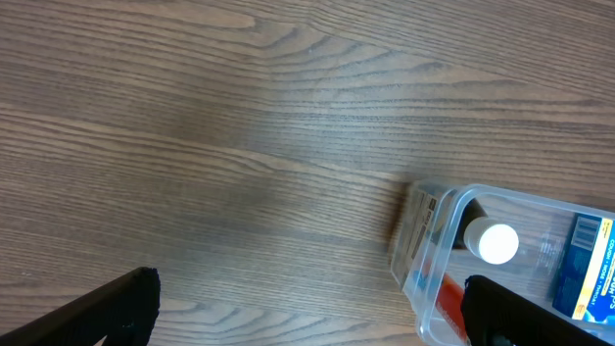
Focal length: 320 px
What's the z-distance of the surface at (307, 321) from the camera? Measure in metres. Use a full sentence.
The camera's distance to the surface at (307, 321) comes out to 0.338 m.
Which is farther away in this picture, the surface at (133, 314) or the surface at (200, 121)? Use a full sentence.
Ranking the surface at (133, 314) and the surface at (200, 121) by depth, the farther comes out as the surface at (200, 121).
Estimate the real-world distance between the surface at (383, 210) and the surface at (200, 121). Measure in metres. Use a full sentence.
A straight line from the surface at (383, 210) to the surface at (200, 121) would be 0.202 m long.
